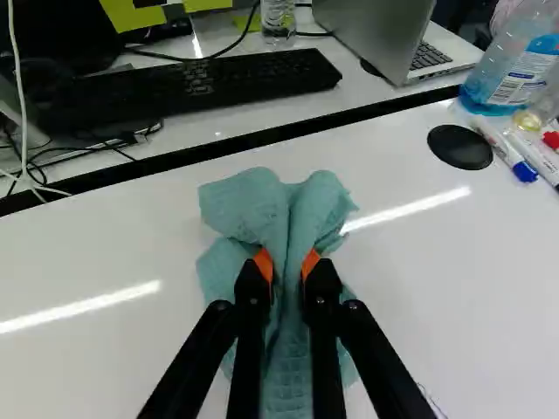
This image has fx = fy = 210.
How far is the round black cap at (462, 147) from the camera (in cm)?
28.0
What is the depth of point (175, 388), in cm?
8.4
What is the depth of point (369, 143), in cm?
30.2
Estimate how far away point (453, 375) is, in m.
0.173
